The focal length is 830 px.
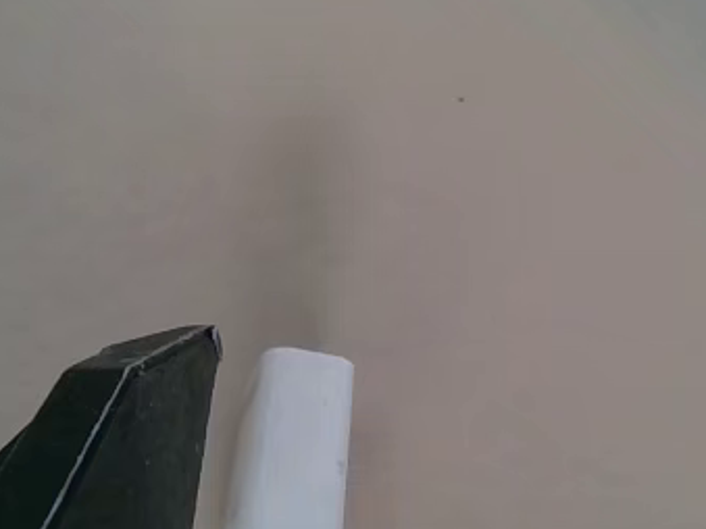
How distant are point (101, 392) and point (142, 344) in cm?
1.8

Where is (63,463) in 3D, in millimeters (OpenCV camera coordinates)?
(-23, 16, 66)

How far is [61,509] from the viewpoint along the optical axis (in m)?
0.062

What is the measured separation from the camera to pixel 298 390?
0.196 m

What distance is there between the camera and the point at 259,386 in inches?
7.74

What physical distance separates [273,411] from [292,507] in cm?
2.3

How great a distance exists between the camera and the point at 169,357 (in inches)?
3.43

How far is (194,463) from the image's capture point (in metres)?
0.097

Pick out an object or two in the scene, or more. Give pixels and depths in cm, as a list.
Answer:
- charger (284, 465): 18.5 cm

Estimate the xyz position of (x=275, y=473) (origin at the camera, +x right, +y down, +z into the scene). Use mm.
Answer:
(-17, 46, 184)

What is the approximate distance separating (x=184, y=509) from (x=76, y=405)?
0.082 feet

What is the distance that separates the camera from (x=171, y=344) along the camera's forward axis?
3.54 inches

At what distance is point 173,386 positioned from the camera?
3.47 inches

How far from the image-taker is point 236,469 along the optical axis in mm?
189
